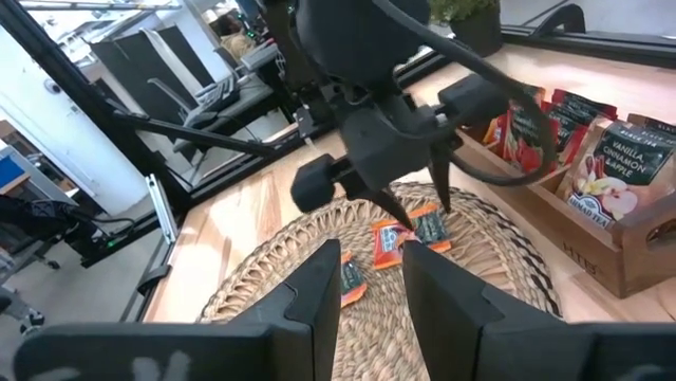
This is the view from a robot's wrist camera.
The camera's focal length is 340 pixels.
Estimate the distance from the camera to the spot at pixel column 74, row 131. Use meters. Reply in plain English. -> The camera is separated from the spot at pixel column 74, row 131 by 3.46 meters.
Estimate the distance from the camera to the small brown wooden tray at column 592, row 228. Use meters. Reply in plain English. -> The camera is separated from the small brown wooden tray at column 592, row 228 by 0.21 meters.
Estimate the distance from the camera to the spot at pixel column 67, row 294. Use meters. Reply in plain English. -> The camera is separated from the spot at pixel column 67, row 294 by 2.77 meters.
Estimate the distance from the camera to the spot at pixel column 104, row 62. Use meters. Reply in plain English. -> The camera is separated from the spot at pixel column 104, row 62 by 3.13 meters.
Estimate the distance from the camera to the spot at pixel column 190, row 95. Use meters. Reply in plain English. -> The camera is separated from the spot at pixel column 190, row 95 by 3.49 meters.
